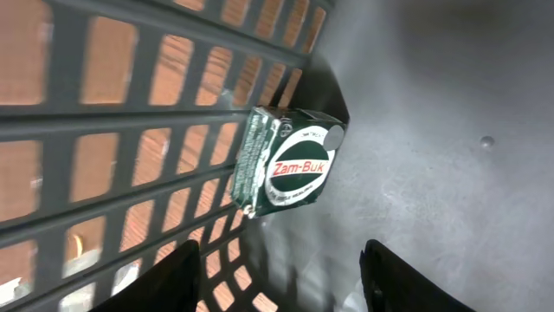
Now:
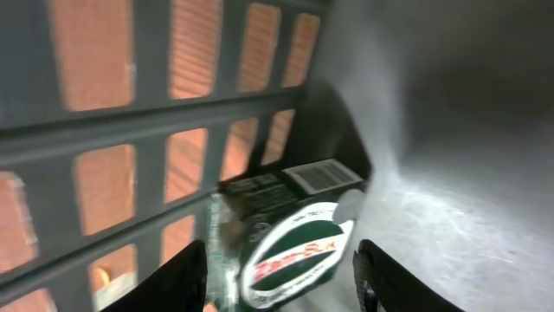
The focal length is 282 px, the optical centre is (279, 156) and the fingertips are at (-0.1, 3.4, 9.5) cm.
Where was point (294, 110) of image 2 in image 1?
[302, 72]
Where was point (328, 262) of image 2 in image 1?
[315, 183]
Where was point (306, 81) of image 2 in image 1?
[312, 53]
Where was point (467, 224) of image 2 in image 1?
[406, 153]
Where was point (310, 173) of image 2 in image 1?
[311, 112]
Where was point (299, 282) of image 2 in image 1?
[294, 195]
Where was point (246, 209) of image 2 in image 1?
[281, 114]
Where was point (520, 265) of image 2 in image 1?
[435, 176]
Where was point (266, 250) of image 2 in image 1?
[284, 151]
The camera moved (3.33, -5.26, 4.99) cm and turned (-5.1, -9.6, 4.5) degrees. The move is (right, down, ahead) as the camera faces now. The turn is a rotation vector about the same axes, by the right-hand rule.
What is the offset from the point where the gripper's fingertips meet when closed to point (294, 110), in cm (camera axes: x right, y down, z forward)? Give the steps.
In image 1: (302, 72)
Lens distortion: small
Corrected for the turn = (302, 72) rotated by (5.1, 9.6, -4.5) degrees = (344, 38)
Disparity in y = 38 − 110 = -72 px
Pixels from centre = 38 − 156 = -118 px
Depth = (focal length × move down − pixels from centre × move ahead) ÷ disparity = (282 × (-5.26) − (-118) × 4.99) ÷ (-72) = (-1483.32 − (-588.82)) ÷ (-72) = -894.5 ÷ (-72) = 12.4 cm
Right of the camera = (x − centre x) × depth ÷ focal length = (294 − 279) × 12.4 ÷ 282 = 0.7 cm
Down from the camera = (y − centre y) × depth ÷ focal length = (110 − 156) × 12.4 ÷ 282 = -2.0 cm
Offset = (right, down, depth) − fingertips = (0.7, -2.0, 12.4) − (-0.1, 3.4, 9.5) = (0.8, -5.4, 2.9) cm
Between the fingers? no
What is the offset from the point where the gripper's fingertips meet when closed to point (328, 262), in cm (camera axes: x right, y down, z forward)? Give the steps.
In image 1: (315, 183)
Lens distortion: small
Corrected for the turn = (315, 183) rotated by (5.1, 9.6, -4.5) degrees = (365, 153)
Disparity in y = 153 − 262 = -109 px
Pixels from centre = 153 − 156 = -3 px
Depth = (focal length × move down − pixels from centre × move ahead) ÷ disparity = (282 × (-5.26) − (-3) × 4.99) ÷ (-109) = (-1483.32 − (-14.97)) ÷ (-109) = -1468.35 ÷ (-109) = 13.5 cm
Right of the camera = (x − centre x) × depth ÷ focal length = (328 − 279) × 13.5 ÷ 282 = 2.3 cm
Down from the camera = (y − centre y) × depth ÷ focal length = (262 − 156) × 13.5 ÷ 282 = 5.1 cm
Offset = (right, down, depth) − fingertips = (2.3, 5.1, 13.5) − (-0.1, 3.4, 9.5) = (2.4, 1.7, 4.0) cm
Between the fingers? no
